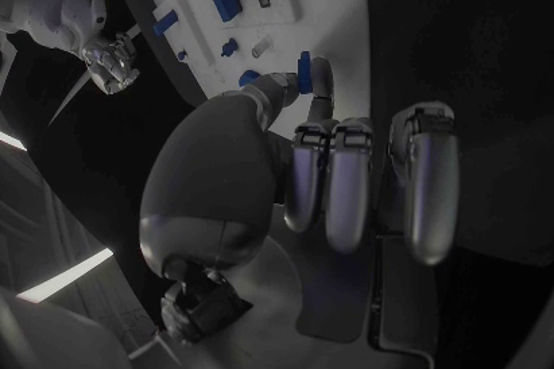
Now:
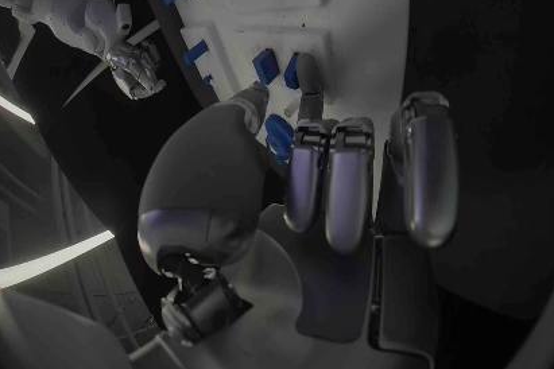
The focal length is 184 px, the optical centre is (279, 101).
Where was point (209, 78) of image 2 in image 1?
[183, 54]
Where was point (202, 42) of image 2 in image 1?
[172, 12]
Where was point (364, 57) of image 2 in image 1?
out of view
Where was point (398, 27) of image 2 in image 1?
out of view
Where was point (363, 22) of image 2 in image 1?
out of view
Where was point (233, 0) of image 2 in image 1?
out of view
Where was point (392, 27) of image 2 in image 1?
out of view
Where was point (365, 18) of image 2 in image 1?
out of view
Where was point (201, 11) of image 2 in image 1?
out of view
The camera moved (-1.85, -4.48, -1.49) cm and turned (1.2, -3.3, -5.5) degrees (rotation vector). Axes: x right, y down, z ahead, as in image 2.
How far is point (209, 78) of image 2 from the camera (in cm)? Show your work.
In image 1: (183, 54)
Lens distortion: too large to triangulate
Depth by eye ~ 33.0 cm
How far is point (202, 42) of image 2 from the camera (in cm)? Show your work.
In image 1: (172, 12)
Lens distortion: too large to triangulate
Depth by eye ~ 26.1 cm
